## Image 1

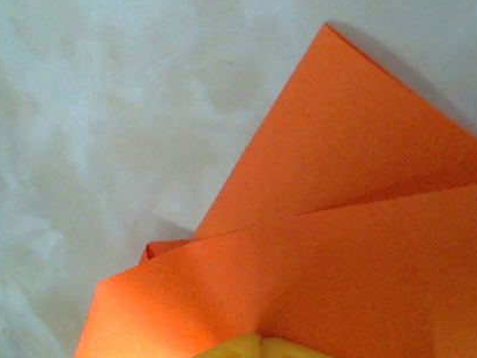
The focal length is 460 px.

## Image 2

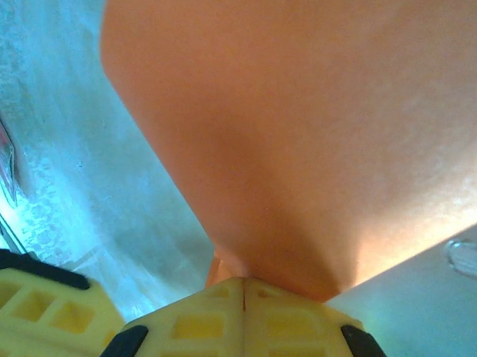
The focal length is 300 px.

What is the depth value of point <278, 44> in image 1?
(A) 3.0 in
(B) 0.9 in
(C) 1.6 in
A
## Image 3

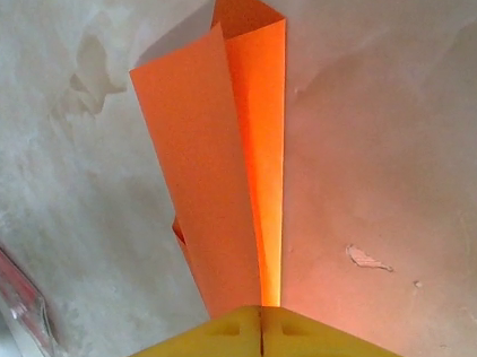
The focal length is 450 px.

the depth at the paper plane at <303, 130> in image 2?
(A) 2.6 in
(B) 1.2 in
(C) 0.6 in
A
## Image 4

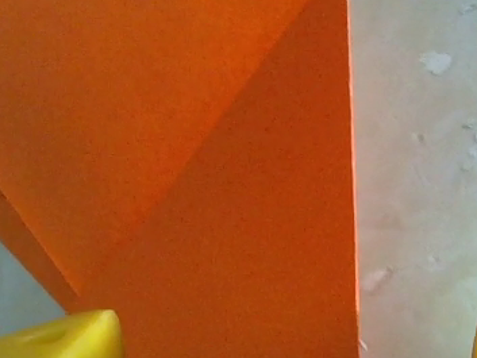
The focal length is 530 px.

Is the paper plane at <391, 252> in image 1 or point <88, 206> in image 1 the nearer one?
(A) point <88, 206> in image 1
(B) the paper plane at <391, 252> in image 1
B
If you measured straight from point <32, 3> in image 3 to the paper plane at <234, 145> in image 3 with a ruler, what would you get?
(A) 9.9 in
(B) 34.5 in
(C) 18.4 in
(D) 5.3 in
D
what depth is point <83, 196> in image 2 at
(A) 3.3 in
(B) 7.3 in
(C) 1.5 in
B
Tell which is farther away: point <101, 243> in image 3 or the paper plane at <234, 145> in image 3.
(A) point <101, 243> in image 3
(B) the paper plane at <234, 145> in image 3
A
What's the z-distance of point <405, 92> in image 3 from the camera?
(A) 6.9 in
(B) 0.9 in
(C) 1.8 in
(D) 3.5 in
D
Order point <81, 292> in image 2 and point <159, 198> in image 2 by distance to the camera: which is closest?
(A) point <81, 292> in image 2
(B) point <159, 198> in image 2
A
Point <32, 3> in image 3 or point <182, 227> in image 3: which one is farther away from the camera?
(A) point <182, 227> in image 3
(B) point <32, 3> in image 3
B
